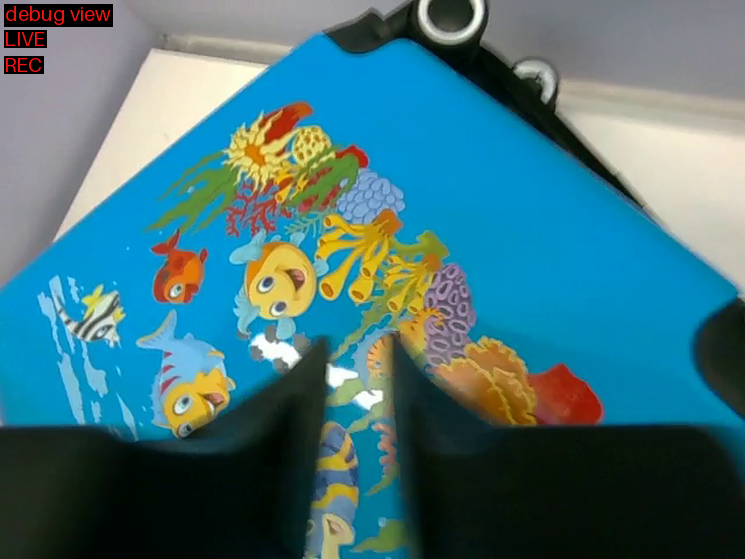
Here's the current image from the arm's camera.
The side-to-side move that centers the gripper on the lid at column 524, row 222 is 7 cm right.
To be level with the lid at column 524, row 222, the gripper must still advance 7 cm.
